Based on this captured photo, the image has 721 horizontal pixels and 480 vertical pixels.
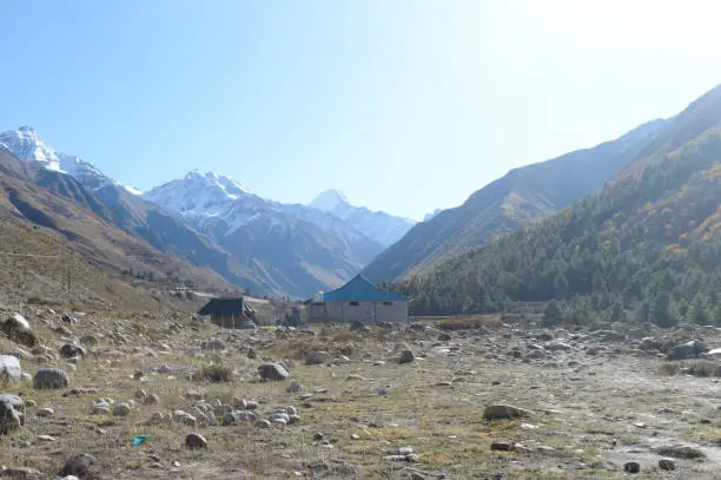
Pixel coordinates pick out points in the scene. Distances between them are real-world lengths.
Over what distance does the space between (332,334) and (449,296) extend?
4528 cm

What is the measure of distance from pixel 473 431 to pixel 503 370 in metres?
8.87

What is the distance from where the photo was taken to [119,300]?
6309 cm

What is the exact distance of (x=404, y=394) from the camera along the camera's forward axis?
38.2ft

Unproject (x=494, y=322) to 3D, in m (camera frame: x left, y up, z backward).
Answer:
(-10.18, -6.28, -45.00)

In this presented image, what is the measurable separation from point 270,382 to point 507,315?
4622 cm

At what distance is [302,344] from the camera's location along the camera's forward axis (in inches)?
877

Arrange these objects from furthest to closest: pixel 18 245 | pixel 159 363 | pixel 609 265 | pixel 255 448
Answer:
1. pixel 609 265
2. pixel 18 245
3. pixel 159 363
4. pixel 255 448

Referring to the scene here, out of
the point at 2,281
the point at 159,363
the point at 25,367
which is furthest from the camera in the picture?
the point at 2,281

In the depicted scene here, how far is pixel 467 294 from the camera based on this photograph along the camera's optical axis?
255 feet

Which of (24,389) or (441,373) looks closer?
(24,389)

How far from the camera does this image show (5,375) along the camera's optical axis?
959 cm

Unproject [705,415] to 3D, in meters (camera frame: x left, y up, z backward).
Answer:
(-5.29, -2.69, -9.07)

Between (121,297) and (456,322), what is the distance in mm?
40958

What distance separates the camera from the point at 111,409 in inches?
337

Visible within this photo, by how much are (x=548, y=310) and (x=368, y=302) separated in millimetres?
18013

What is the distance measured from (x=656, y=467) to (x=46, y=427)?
7121 mm

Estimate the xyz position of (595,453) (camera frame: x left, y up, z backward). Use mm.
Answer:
(-2702, -2452, -6797)

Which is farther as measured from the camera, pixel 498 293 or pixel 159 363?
pixel 498 293

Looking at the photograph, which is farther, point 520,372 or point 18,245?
point 18,245

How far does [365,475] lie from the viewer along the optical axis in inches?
234

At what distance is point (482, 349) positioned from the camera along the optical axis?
23.6 meters

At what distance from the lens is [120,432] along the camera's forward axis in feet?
24.0
